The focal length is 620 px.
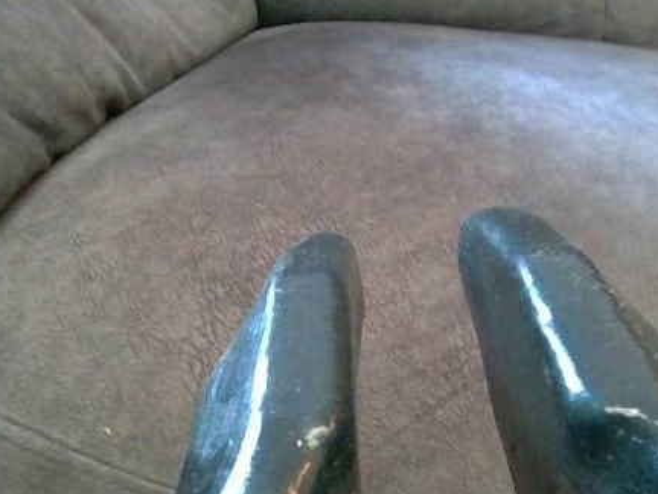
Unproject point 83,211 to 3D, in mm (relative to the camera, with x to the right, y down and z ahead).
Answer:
(-110, -16, 277)

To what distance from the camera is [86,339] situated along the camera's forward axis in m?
0.234

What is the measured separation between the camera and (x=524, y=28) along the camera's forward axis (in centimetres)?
58.1

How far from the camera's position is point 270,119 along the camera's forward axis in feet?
1.106

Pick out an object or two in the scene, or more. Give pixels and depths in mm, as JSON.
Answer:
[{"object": "seat cushion", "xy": [440, 112], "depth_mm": 341}]

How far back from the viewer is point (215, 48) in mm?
502

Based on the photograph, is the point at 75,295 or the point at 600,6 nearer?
the point at 75,295

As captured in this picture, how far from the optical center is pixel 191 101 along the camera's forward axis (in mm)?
369

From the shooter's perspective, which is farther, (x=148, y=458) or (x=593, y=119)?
(x=593, y=119)

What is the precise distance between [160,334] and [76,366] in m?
0.033

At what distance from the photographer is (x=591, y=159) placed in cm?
30.1

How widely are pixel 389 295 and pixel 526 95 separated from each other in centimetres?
19.6

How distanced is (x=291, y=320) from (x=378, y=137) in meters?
0.261

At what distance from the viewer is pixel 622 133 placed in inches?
12.86

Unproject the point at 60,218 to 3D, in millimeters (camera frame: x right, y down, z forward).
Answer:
(-119, -13, 273)

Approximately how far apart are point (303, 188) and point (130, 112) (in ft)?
0.467

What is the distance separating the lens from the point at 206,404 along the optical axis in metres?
0.062

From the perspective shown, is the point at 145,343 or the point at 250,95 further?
the point at 250,95
